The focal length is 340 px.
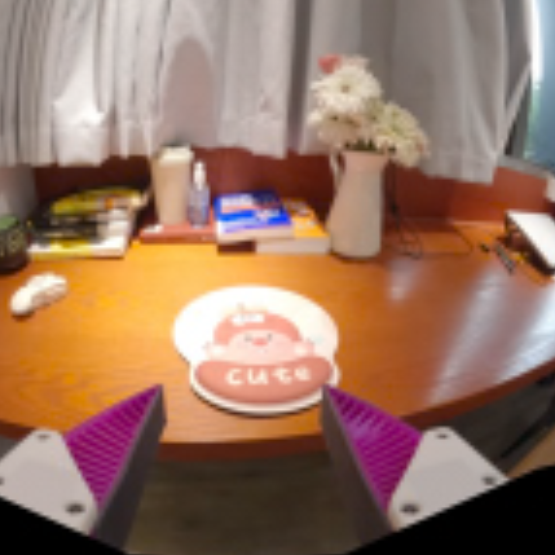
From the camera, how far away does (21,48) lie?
0.392 meters

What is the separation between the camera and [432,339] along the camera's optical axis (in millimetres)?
480

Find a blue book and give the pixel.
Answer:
[250,215]

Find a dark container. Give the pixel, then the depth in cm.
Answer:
(1, 234), 46.3 cm

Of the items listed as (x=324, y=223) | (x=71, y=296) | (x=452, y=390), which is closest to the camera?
(x=452, y=390)

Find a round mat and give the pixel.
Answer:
(258, 347)

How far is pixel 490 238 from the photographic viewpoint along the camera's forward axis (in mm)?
860

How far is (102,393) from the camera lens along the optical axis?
34.1 centimetres

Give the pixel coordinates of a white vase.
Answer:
(359, 203)

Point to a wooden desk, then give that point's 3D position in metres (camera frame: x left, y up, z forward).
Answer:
(424, 331), at (-0.234, -0.087, 0.496)

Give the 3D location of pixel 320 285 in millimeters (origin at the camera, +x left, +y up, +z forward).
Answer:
(-75, -14, 588)

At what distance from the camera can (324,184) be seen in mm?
836

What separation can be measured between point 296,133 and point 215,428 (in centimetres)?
59.3

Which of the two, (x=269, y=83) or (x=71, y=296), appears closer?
(x=71, y=296)

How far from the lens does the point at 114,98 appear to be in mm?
478

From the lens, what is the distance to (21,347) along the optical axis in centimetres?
37.0

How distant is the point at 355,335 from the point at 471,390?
0.194 m

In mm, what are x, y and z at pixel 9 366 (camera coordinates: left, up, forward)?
(350, -127, 335)

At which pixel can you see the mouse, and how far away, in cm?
(40, 293), 44.1 cm

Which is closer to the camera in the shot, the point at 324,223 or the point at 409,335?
the point at 409,335

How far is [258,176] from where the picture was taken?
0.795 meters

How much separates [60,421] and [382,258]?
0.640m

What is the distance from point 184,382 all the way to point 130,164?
56.2cm
